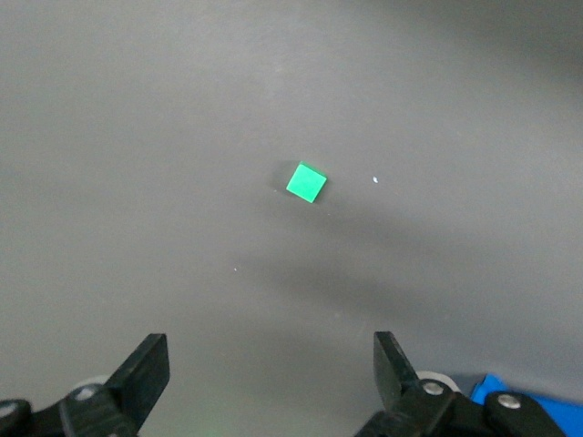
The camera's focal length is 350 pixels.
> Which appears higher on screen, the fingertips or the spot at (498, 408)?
The fingertips.
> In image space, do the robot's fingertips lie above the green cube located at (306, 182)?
No.
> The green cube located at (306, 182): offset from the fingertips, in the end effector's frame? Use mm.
Right 25 mm; up 87 mm; forward 285 mm.
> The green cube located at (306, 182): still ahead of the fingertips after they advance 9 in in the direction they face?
Yes.
